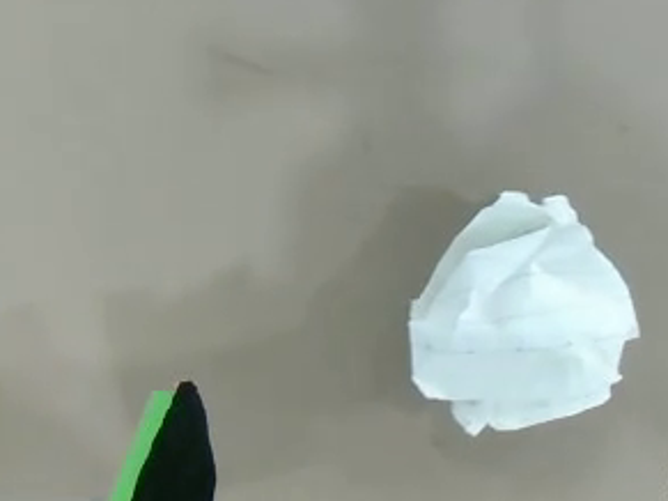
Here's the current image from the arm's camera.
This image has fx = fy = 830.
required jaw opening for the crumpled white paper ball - 0.046 m
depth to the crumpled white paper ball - 0.159 m
